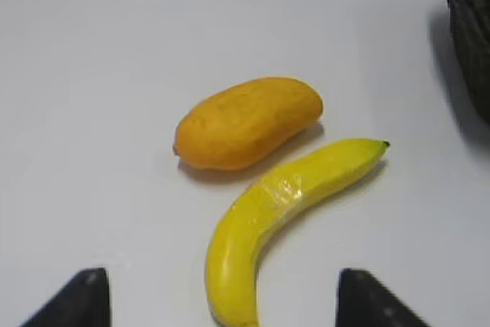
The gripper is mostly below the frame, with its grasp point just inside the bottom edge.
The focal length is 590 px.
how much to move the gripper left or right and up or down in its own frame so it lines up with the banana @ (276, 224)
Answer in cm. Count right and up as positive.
[3.9, -11.0]
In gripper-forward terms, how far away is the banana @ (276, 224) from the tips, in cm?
25.3
